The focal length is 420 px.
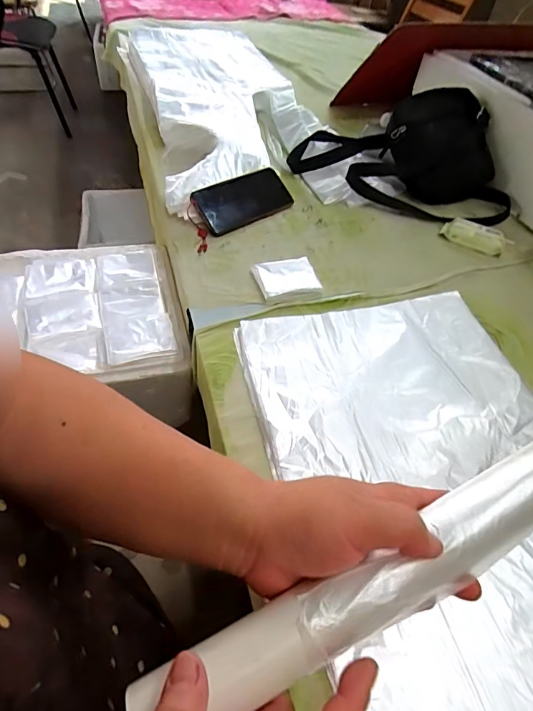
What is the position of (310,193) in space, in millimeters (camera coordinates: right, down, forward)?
(76, -284, 723)

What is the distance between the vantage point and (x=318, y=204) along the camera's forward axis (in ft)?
2.302

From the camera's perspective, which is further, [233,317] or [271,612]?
[233,317]

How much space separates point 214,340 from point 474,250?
1.396 feet

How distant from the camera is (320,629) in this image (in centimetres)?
23.9

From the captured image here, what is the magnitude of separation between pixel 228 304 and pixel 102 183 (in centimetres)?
156.9

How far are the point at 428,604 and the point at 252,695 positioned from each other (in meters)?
0.115

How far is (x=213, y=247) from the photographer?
2.018 ft

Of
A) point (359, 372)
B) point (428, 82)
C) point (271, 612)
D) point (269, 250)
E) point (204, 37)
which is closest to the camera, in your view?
point (271, 612)

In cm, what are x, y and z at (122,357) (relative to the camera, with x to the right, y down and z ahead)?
(-18.0, 0.2, 51.8)

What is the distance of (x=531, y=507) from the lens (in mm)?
283

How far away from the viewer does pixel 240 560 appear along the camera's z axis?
264mm

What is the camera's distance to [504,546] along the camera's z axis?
0.903 ft

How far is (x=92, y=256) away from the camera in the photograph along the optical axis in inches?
24.87

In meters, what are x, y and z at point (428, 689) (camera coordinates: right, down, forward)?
(0.113, 0.233, 0.312)

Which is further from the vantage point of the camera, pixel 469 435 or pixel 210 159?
pixel 210 159

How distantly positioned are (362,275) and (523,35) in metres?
0.597

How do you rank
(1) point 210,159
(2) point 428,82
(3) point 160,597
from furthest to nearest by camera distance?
(2) point 428,82
(1) point 210,159
(3) point 160,597

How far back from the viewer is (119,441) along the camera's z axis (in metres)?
0.275

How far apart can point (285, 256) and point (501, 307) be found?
30.1 cm

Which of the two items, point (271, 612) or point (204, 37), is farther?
point (204, 37)

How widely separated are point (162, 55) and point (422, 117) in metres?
0.720

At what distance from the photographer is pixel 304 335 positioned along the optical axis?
503 mm
